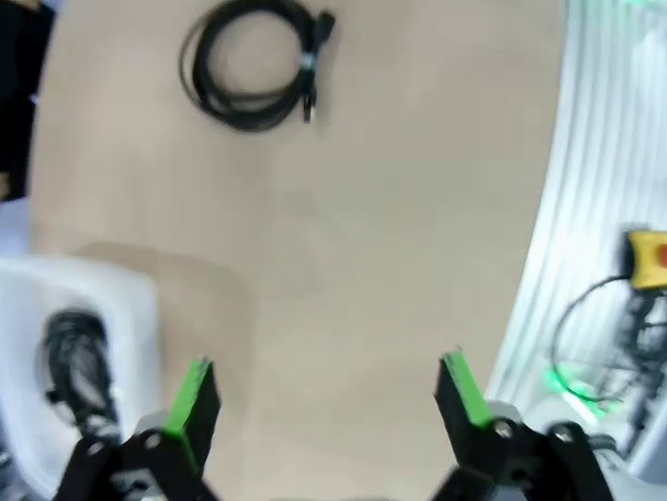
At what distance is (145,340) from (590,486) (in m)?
0.401

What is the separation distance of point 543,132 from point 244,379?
1.350 ft

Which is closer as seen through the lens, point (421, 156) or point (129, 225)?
point (421, 156)

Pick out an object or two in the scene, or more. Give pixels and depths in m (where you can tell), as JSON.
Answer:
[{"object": "loose cable", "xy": [255, 60]}, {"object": "bin", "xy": [23, 302], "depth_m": 0.374}]

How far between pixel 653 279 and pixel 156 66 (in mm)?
692

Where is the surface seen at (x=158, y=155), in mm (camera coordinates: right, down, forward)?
(-183, -100, 381)

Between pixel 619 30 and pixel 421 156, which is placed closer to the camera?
pixel 421 156

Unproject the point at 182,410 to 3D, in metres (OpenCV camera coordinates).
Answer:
(-0.044, 0.047, 0.105)

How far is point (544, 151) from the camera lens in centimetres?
35.0

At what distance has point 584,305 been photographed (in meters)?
0.520

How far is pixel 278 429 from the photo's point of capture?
0.431 meters

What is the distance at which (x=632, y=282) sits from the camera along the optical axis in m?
0.467

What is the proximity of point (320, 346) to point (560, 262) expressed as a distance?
36.7 cm

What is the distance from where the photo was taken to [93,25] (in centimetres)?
35.9

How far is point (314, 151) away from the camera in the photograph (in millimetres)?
369

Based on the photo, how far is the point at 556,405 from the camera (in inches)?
20.40

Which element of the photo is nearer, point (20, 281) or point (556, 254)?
point (20, 281)

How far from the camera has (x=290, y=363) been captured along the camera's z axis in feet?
1.352
